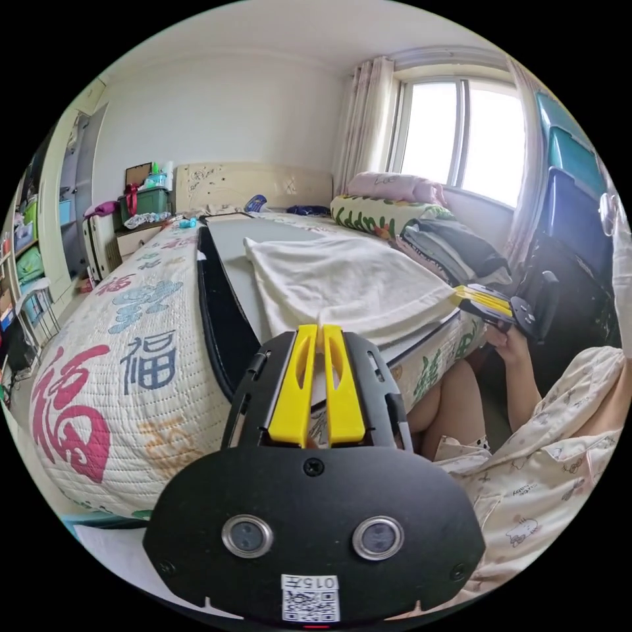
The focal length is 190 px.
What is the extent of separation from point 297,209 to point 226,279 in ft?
8.889

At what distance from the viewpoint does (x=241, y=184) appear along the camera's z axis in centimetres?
230.8

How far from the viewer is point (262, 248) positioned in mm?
498

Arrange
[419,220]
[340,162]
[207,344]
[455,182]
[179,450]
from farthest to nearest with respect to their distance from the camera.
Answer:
1. [340,162]
2. [455,182]
3. [419,220]
4. [207,344]
5. [179,450]

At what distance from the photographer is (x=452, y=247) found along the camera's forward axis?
2.385 feet

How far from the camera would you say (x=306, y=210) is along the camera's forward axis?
258.8 cm

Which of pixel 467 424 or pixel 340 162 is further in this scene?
pixel 340 162

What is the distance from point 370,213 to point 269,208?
199.1 cm

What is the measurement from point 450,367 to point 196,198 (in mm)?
3483

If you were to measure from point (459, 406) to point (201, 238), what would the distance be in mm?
1470

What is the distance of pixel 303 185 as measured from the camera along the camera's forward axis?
283.6 cm

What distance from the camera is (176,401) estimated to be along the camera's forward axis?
0.199 meters

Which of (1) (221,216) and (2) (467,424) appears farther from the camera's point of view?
(1) (221,216)

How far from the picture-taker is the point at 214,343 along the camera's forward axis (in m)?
0.265

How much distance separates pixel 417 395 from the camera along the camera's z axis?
43.1 cm

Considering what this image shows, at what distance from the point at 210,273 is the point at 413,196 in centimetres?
175.6

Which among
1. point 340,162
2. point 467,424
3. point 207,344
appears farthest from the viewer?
point 340,162

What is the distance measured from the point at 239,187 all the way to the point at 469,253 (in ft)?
10.364

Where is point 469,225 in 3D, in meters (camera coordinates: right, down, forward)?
(1.570, -1.008, 1.372)

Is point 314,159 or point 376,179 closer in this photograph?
point 376,179

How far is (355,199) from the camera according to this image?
5.814 ft

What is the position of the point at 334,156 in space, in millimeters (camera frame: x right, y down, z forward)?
(306, -3147, 2651)

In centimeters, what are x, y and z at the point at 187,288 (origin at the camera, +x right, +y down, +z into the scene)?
(-34.2, -8.9, 40.9)
